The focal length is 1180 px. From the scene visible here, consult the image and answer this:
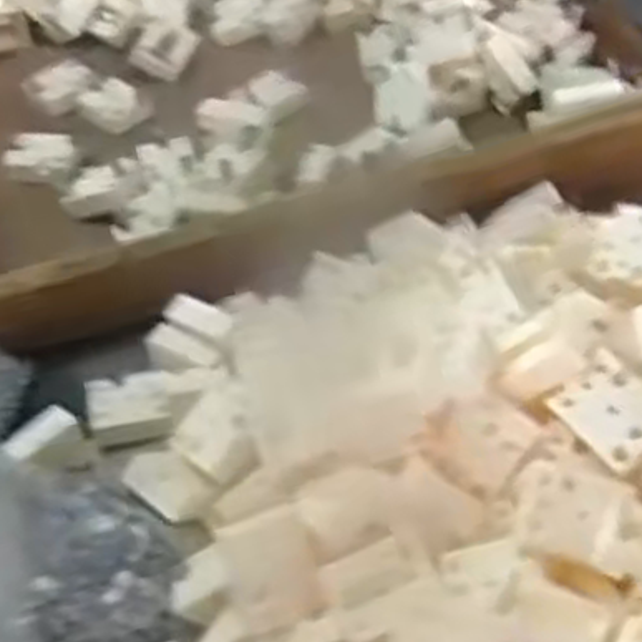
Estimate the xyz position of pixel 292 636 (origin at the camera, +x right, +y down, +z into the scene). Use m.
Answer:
(-0.009, 0.106, 0.400)

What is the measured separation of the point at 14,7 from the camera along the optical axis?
0.74m

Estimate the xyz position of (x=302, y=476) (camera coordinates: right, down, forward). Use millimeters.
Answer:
(-7, 57, 438)

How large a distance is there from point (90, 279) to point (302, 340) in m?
0.11

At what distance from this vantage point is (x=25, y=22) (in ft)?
2.42

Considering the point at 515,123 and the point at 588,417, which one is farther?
the point at 515,123

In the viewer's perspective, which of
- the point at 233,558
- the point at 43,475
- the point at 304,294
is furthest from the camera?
the point at 304,294

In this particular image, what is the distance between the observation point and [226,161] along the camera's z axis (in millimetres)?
578

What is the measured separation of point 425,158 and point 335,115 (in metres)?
0.16

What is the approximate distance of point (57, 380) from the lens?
544 mm

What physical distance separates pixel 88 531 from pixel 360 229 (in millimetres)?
211

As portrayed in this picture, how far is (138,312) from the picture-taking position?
55.2 centimetres

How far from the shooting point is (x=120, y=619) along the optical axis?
414mm

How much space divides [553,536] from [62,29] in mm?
496

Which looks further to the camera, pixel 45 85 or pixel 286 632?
pixel 45 85

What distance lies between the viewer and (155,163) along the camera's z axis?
0.63 m

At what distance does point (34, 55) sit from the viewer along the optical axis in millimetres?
751

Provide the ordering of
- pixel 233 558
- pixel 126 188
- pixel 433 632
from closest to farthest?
pixel 433 632
pixel 233 558
pixel 126 188

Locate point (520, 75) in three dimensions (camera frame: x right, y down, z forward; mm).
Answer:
(108, -133, 633)

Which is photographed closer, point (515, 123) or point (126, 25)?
point (515, 123)

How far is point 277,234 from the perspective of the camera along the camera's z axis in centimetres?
56.0

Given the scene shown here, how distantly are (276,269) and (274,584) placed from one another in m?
0.20

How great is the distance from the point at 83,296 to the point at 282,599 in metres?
0.20
